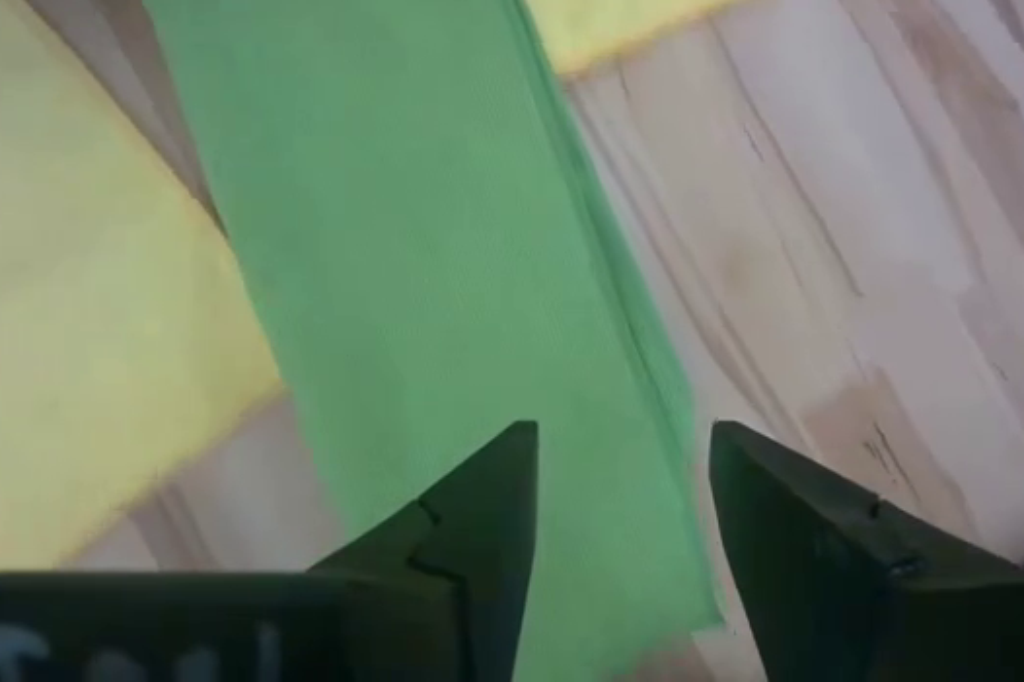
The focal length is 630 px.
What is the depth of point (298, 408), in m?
0.26
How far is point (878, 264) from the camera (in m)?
0.28
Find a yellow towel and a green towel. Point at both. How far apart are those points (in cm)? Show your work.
Yellow towel: pixel (106, 361), depth ≈ 25.4 cm
Green towel: pixel (448, 289), depth ≈ 26.4 cm
Gap in the image plane ≈ 14.1 cm
Depth gap = 26.4 - 25.4 = 1.0 cm
Straight-line distance = √(gap in the image plane² + depth gap²) = √(14.1² + 1.0²) = 14.1 cm
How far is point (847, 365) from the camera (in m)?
0.28
